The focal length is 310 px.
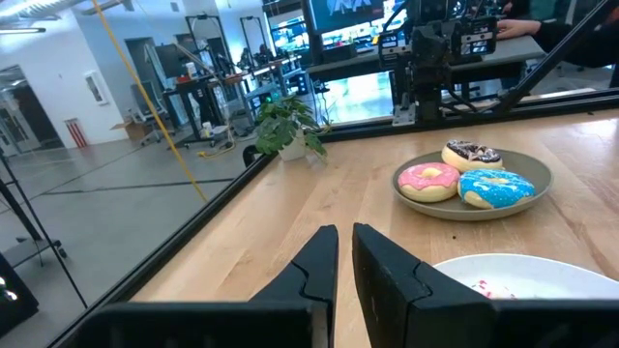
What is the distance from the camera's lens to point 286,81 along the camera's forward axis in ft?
13.22

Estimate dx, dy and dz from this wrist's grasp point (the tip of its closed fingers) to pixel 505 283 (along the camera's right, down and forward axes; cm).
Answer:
(16.0, 7.5, 16.4)

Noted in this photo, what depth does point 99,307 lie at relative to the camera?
13.69 inches

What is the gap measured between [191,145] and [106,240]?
1923 millimetres

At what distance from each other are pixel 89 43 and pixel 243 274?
5060mm

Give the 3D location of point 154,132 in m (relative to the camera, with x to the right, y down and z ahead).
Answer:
(-2.189, -0.614, 4.320)

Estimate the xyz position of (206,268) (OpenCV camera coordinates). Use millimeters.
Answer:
(-137, 118, 404)

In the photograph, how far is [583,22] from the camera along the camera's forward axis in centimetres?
53.3

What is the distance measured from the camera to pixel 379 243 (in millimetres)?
88

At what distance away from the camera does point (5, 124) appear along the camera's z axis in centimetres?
410.8

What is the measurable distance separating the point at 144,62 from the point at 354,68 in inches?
158.37

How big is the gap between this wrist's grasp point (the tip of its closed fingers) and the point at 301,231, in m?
0.33

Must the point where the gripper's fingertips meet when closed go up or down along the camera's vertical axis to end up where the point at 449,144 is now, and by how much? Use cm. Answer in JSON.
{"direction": "up", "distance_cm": 7.0}

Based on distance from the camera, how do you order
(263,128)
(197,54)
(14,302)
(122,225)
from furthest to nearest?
(197,54) → (122,225) → (14,302) → (263,128)

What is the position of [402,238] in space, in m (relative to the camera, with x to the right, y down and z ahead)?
(0.108, 0.073, 0.371)

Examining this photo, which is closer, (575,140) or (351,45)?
(575,140)

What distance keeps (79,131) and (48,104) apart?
0.50m

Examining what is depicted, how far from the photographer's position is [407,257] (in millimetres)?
78

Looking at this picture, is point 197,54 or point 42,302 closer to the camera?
point 42,302

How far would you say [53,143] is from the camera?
4.46 metres

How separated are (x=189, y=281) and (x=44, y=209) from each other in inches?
139.88

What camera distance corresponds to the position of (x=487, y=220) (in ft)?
1.20

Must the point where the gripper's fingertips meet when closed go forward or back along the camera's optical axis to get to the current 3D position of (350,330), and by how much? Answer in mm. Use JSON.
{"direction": "forward", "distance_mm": 163}

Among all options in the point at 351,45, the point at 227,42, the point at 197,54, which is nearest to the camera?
the point at 351,45

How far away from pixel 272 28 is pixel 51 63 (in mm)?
2988

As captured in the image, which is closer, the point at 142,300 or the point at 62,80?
the point at 142,300

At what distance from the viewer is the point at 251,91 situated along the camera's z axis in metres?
3.87
